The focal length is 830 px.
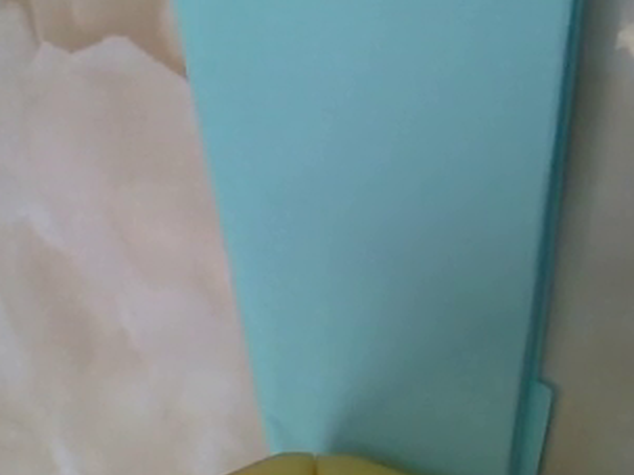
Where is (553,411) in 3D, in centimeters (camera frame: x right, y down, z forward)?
(2.1, 1.6, 7.5)

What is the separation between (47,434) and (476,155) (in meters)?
0.085

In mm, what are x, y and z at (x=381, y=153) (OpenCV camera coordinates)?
(6, -8, 82)

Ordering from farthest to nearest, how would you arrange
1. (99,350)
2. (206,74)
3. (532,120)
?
1. (99,350)
2. (206,74)
3. (532,120)

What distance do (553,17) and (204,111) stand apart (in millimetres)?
44

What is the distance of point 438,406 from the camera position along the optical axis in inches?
3.26

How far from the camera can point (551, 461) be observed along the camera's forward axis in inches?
2.99

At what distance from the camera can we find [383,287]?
0.084m

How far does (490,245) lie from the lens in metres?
0.076

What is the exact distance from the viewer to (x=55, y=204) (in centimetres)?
11.8

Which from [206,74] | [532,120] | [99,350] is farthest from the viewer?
[99,350]

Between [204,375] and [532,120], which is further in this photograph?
[204,375]

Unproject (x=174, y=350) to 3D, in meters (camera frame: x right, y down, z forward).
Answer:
(-0.018, 0.014, 0.106)

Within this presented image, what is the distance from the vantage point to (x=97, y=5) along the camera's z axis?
0.349ft

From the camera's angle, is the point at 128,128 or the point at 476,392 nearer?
the point at 476,392

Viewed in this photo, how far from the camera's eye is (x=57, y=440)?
0.126 metres

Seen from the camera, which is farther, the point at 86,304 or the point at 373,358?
the point at 86,304

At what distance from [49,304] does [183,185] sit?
3.6 cm

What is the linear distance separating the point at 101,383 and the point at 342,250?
0.049 metres

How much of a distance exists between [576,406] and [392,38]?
0.124 ft

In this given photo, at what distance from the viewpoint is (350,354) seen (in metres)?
0.088

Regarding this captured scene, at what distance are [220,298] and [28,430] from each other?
51 mm

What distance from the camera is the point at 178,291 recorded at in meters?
0.104
